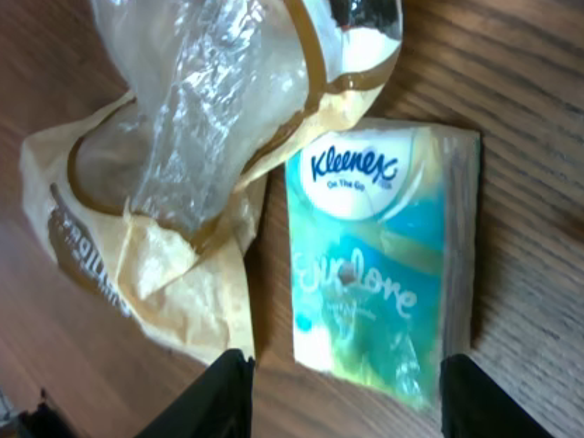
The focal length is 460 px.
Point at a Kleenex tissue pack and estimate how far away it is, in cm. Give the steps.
Location: (382, 177)
Opposite edges: (372, 386), (385, 121)
Size in the image = sqrt((385 - 372)^2 + (386 - 121)^2) = 265 px
True size ≈ 7.3 cm
Depth = focal length * true size / size in the image = 460 * 7.3 / 265 = 12.7 cm
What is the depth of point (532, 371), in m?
0.134
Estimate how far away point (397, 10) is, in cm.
10.4
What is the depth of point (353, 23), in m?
0.108
